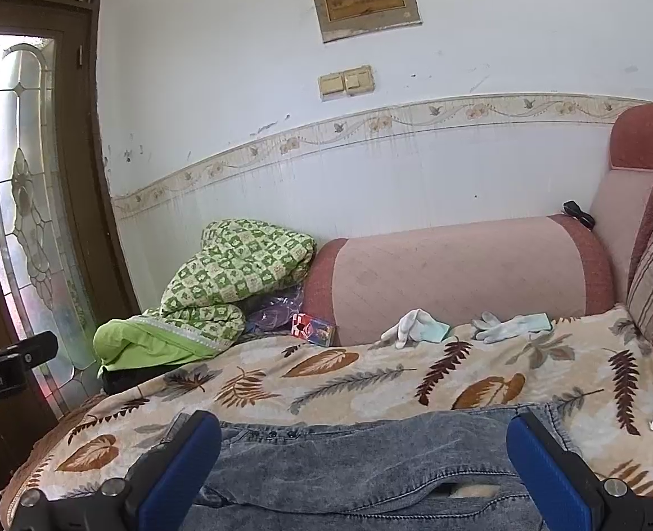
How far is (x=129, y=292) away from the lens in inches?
51.66

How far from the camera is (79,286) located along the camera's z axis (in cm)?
108.0

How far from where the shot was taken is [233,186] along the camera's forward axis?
1.183 metres

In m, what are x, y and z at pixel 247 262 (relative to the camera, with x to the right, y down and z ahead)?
(-0.220, -0.012, 0.948)

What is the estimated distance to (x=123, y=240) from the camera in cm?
130.5

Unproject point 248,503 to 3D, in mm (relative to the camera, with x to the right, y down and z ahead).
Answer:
(-106, 291, 348)

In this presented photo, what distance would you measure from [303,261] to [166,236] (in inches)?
28.00

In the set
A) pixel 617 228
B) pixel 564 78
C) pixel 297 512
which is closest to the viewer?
pixel 297 512

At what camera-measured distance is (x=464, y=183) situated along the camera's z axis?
3.180 feet

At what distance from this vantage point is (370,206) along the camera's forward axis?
1070 millimetres

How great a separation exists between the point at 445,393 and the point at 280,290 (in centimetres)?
56.1

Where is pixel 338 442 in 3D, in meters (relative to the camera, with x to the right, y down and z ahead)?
(0.013, 0.240, 0.426)

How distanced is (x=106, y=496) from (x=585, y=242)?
0.963 meters

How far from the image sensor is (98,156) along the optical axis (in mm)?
1188

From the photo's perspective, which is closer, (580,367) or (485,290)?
(580,367)

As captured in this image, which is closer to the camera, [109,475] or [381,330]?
[109,475]

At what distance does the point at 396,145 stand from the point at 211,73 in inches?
29.46

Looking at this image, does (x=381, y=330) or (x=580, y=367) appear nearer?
(x=580, y=367)

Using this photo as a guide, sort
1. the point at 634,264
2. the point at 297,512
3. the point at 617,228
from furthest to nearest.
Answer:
the point at 617,228
the point at 634,264
the point at 297,512

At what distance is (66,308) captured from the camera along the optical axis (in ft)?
3.302

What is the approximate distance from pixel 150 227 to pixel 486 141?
4.294ft

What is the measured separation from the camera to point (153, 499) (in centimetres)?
6.3

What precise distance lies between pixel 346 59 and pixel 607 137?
34.61 inches
